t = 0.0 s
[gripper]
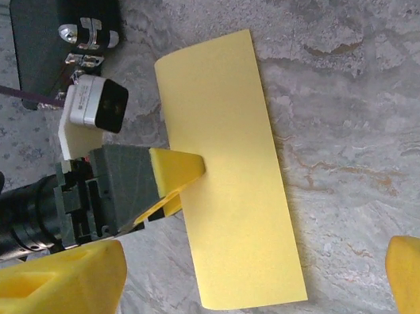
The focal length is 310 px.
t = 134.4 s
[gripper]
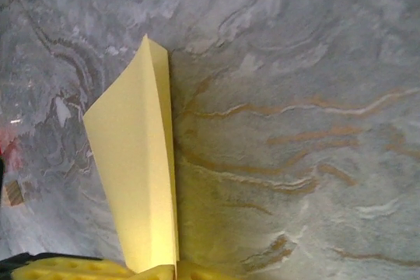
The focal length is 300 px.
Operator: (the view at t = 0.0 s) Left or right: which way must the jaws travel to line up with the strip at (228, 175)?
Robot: Left
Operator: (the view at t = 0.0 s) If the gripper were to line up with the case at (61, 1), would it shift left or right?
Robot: Left
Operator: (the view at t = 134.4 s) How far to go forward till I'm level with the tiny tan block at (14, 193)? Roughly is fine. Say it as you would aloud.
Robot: Twenty-four centimetres
